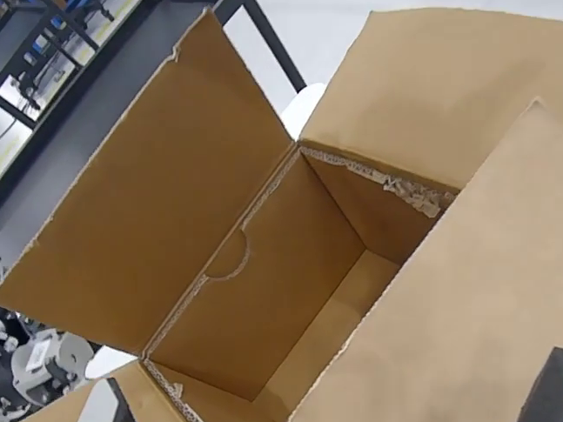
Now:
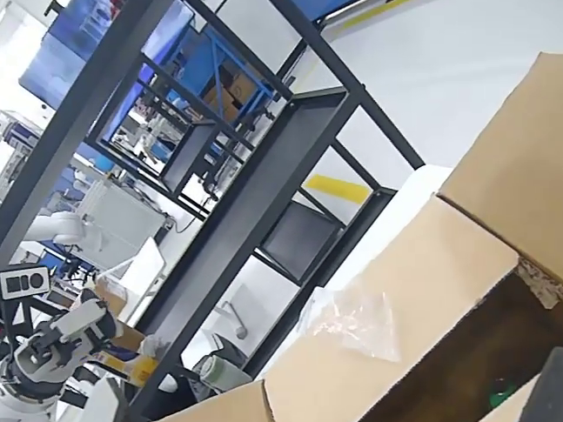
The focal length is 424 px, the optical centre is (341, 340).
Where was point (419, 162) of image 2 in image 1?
[301, 83]
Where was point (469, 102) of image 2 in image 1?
[341, 34]
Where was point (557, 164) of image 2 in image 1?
[481, 72]
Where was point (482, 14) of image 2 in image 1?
out of view
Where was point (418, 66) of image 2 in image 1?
out of view
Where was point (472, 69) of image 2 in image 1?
out of view
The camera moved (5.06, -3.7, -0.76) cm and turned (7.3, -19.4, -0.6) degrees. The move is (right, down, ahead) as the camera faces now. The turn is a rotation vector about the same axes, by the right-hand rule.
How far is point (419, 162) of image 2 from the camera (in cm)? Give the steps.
Match in image 1: (301, 83)
Lens distortion: too large to triangulate
Depth by eye ~ 84.8 cm
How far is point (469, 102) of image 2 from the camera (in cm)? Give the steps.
Match in image 1: (341, 34)
Lens distortion: too large to triangulate
Depth by eye ~ 175.8 cm
